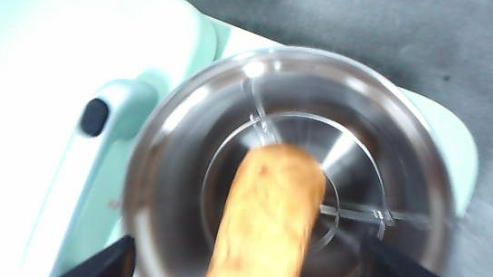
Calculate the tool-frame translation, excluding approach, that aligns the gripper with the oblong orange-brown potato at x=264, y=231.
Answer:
0.7 cm right / 3.2 cm down
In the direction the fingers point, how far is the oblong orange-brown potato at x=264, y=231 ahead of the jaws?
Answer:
roughly 6.0 cm
